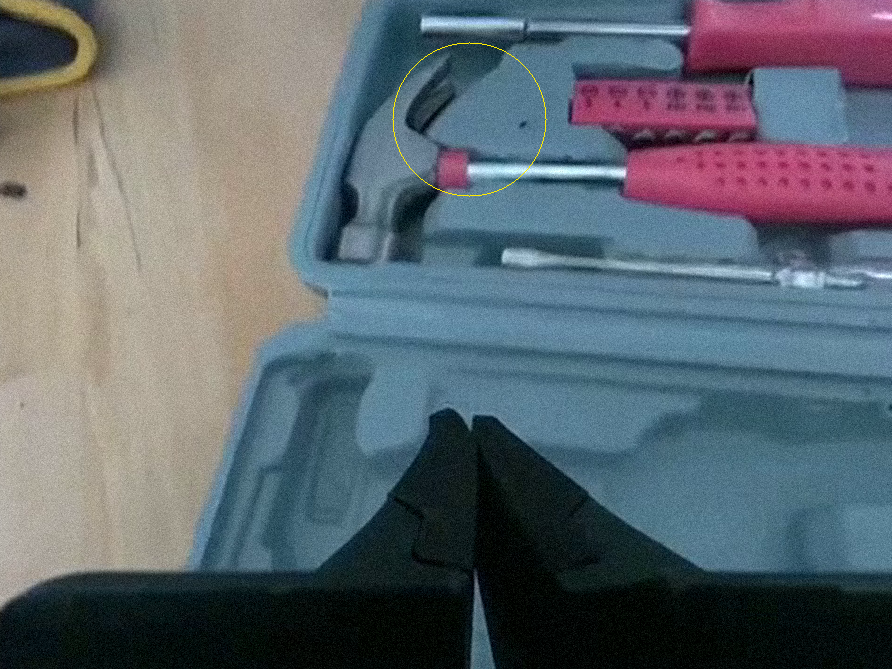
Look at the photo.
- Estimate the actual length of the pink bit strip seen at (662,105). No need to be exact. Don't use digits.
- Five centimetres.
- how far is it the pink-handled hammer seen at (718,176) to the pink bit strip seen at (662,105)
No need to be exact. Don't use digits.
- Three centimetres.
